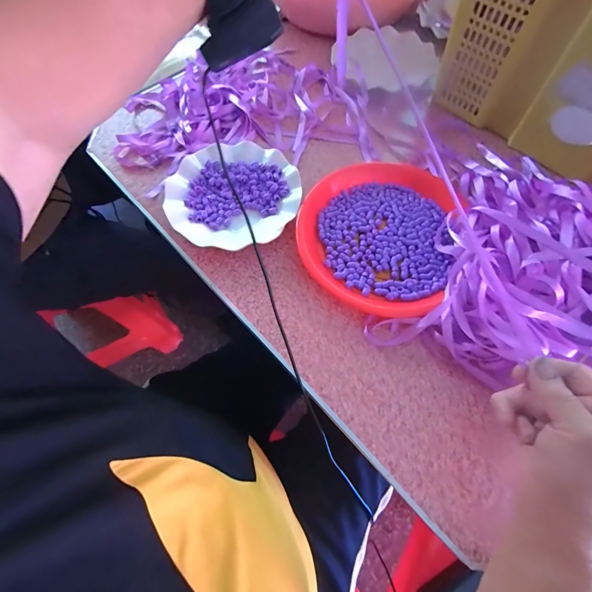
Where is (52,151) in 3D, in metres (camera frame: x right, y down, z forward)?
(-0.175, -0.104, 0.221)

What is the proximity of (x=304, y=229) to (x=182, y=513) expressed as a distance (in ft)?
1.036

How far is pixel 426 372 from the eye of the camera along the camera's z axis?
1.110ft

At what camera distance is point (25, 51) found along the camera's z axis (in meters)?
0.185

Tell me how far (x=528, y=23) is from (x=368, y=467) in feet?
1.899

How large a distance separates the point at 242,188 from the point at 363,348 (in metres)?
0.275

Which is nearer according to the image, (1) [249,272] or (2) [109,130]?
(1) [249,272]

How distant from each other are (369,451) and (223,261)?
27.8 cm

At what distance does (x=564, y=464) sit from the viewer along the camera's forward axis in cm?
21.1

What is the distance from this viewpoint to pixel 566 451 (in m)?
0.213

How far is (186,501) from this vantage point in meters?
0.230

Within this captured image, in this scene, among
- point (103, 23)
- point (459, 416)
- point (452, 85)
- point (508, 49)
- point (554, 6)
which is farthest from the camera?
point (452, 85)

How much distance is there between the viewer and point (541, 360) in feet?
0.813

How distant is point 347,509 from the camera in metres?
0.384

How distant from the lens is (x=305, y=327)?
0.363 m

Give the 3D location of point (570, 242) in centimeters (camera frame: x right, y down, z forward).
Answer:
(29.7, -5.7, 33.3)

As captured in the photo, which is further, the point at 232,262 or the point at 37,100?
the point at 232,262

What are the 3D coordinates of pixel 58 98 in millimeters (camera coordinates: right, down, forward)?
(-158, -132, 205)

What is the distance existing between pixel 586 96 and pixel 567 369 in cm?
36.4

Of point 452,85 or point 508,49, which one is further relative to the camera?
point 452,85

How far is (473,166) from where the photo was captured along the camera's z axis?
0.451 m

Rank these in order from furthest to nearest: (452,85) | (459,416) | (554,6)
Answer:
(452,85) → (554,6) → (459,416)

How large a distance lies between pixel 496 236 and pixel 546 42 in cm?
25.6
